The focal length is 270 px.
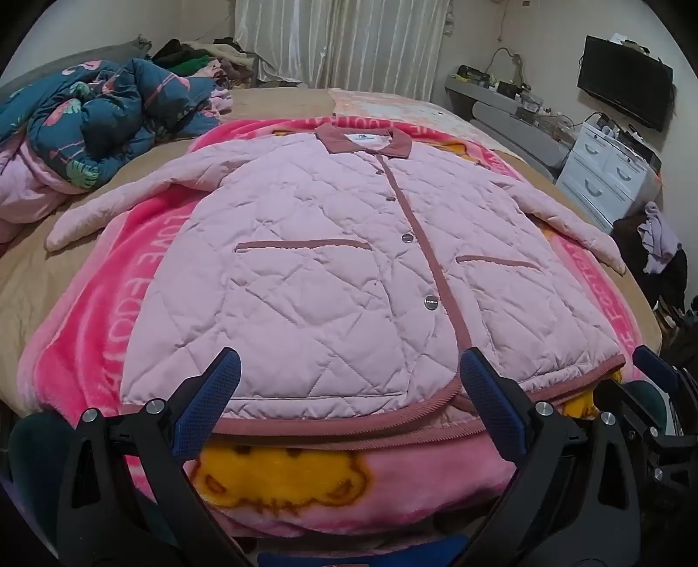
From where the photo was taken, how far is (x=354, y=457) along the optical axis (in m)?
0.175

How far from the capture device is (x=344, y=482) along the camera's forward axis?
165mm

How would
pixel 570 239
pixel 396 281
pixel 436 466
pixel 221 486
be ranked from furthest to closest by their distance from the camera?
pixel 570 239
pixel 396 281
pixel 436 466
pixel 221 486

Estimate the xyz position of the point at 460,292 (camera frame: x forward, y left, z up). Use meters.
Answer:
(0.257, -0.113, -0.015)

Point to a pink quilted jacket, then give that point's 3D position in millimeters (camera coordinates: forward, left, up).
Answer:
(332, 271), at (249, 15, 6)

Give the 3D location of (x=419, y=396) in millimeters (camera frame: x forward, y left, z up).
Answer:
(184, -53, -90)

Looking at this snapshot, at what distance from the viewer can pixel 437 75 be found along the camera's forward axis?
2220 mm

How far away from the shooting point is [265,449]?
0.562 feet

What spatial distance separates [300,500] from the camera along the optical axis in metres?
0.154

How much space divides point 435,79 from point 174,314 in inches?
127.56

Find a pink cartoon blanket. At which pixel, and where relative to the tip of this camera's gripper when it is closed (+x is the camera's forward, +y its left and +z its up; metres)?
(131, 314), offset (0.082, 0.228, -0.004)

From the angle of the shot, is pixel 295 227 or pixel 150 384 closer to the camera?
pixel 150 384

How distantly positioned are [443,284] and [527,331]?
0.333 feet

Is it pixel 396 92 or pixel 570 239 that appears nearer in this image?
pixel 570 239

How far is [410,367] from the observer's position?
0.652ft

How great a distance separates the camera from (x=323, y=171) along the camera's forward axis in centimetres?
43.8

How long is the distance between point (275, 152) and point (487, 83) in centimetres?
289.8

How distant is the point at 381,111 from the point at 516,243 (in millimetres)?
952

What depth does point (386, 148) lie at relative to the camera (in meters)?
0.547

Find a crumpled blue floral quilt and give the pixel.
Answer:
[105,118]
